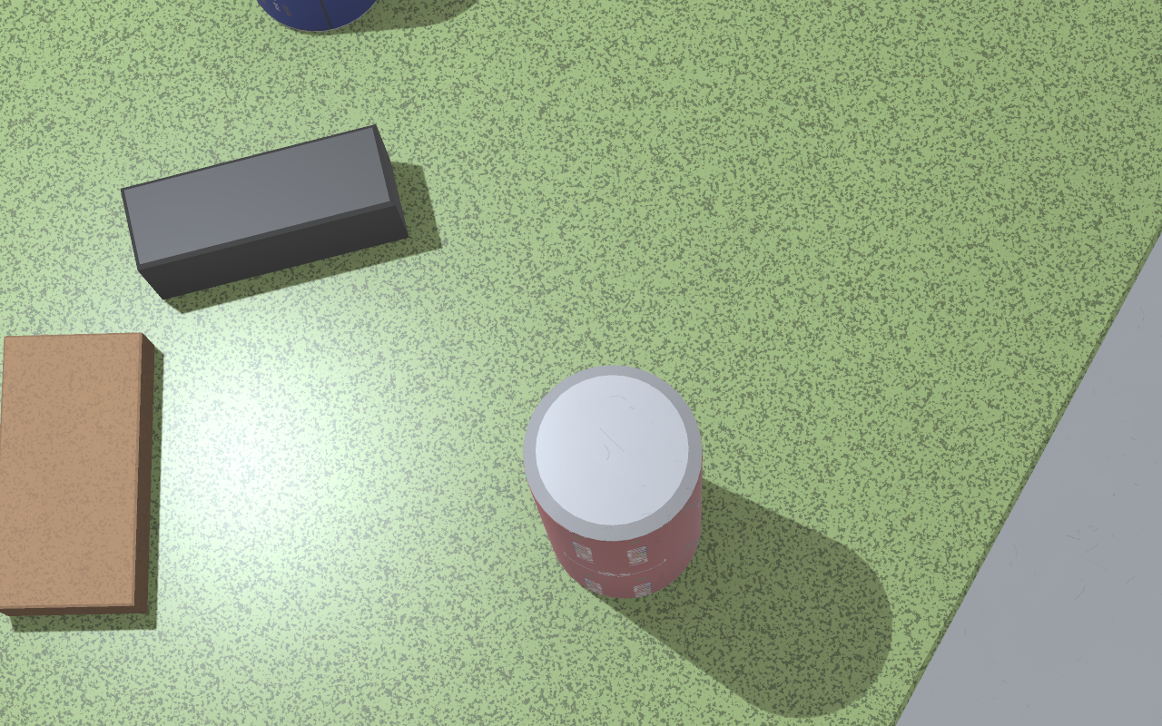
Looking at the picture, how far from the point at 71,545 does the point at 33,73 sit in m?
0.184

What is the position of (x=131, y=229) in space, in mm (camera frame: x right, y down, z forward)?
(-155, -46, 804)

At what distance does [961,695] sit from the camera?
1.419 metres

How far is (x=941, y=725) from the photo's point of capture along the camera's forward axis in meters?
1.415

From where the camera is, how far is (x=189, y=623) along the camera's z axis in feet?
2.670

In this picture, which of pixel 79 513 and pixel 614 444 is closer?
pixel 614 444

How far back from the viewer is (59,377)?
0.814 m

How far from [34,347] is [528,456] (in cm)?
22.2

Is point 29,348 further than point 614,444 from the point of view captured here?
Yes

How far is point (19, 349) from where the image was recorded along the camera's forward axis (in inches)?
32.18

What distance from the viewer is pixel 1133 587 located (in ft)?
4.689

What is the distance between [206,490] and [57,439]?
0.180 feet

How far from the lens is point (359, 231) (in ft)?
2.693

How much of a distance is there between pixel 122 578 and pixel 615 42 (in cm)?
26.3

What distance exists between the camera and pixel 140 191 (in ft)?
2.647

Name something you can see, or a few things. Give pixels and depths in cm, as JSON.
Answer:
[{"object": "can", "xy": [616, 479], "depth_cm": 68.2}, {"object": "block", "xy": [264, 212], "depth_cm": 80.3}]

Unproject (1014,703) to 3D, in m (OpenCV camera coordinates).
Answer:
(0.263, 0.207, 1.416)
